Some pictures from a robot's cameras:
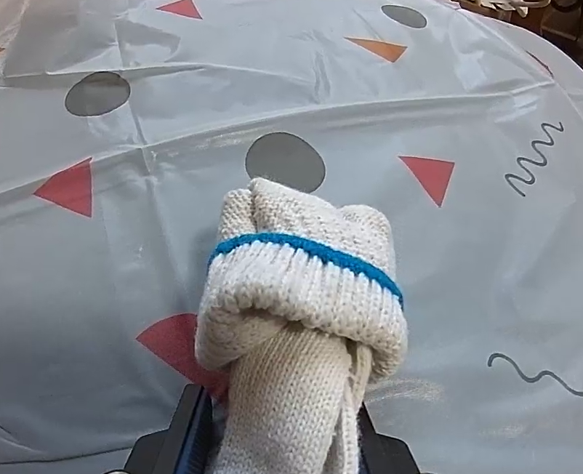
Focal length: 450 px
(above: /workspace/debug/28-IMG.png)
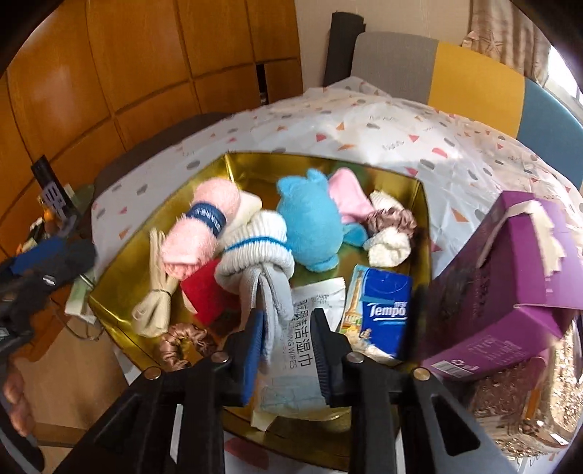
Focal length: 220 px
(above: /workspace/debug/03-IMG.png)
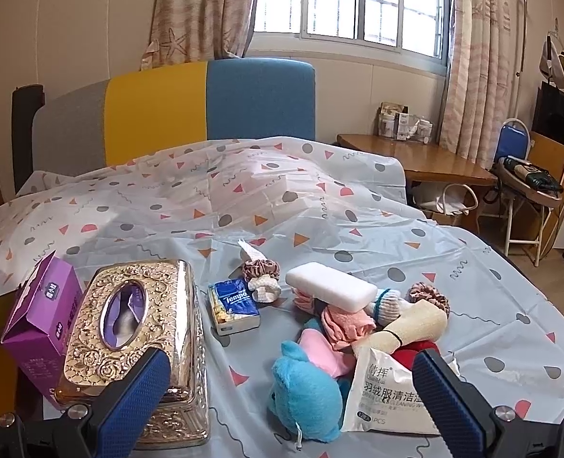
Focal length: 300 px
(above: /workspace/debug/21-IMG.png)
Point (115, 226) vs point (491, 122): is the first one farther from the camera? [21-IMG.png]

no

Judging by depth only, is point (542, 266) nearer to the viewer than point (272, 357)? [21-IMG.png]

no

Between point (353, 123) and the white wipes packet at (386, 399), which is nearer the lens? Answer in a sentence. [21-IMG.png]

Depth-wise, of the white wipes packet at (386, 399) and point (353, 123), the nearer is the white wipes packet at (386, 399).

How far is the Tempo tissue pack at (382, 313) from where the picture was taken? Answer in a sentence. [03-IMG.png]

The Tempo tissue pack at (382, 313) has a depth from the camera of 14.9 centimeters.

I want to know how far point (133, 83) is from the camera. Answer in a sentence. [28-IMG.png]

Point (133, 83) sits 19.0 centimeters from the camera.

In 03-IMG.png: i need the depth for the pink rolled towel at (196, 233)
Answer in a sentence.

By my estimate, the pink rolled towel at (196, 233) is 18.6 centimeters from the camera.

